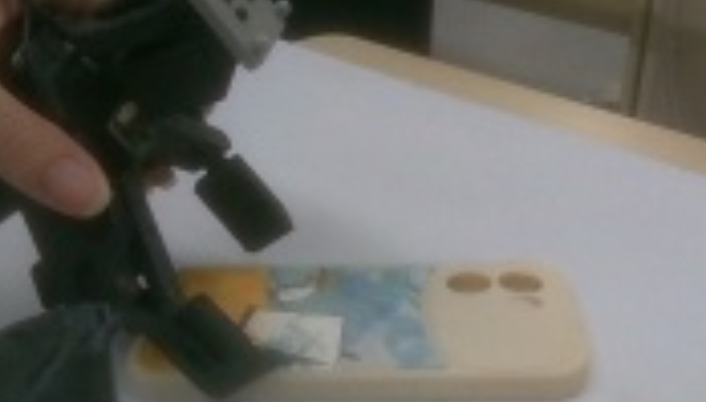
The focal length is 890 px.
1. How far does the spot at pixel <497, 399> lie from the point of view of this shot?
A: 0.311 metres
B: 0.100 metres
C: 0.146 metres
D: 0.213 metres
A
2. How far back from the lens is the case at <411, 330>?
A: 0.329 metres
B: 0.174 metres
C: 1.178 metres
D: 0.622 metres
A
3. Camera-to-spot at pixel <148, 265> range?
A: 0.275 metres
B: 0.537 metres
A
4. Who's farther from the camera here, the spot at pixel <634, 355> or the spot at pixel <513, 217>?
A: the spot at pixel <634, 355>
B: the spot at pixel <513, 217>
B
5. Find the depth of the spot at pixel <54, 399>.
A: 0.153 metres
B: 0.041 metres
C: 0.080 metres
C
6. What's the distance to the spot at pixel <176, 290> from the camera position?
A: 0.554 metres
B: 0.281 metres
B
7. What's the range from the camera to the spot at pixel <281, 339>?
A: 1.999 metres
B: 0.597 metres
C: 1.092 metres
D: 0.326 metres
D
8. how far is the case at <411, 330> from the spot at pixel <281, 339> in real life
A: 0.018 metres
B: 0.030 metres
C: 0.080 metres
D: 0.049 metres
D
